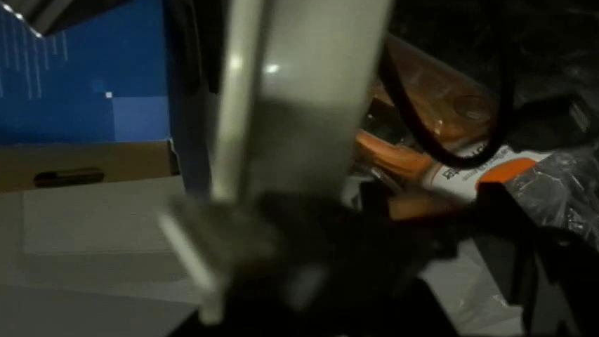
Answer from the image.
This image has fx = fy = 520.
Can the camera see the blue box right now? Reply YES or NO.
=> YES
